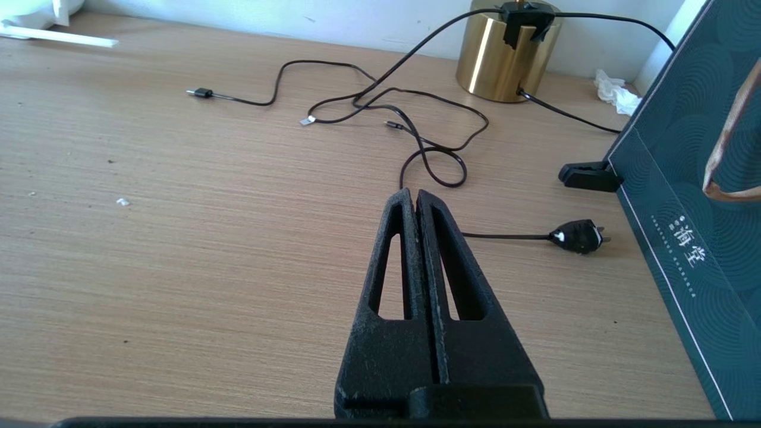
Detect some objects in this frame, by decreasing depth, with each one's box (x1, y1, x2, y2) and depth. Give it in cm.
crumpled white tissue: [594, 69, 641, 116], 52.4 cm
white plastic stick: [0, 24, 118, 48], 49.1 cm
gold metal cylinder: [456, 0, 562, 102], 48.6 cm
black plastic clip: [558, 161, 624, 192], 40.0 cm
black power plug: [549, 219, 610, 254], 34.3 cm

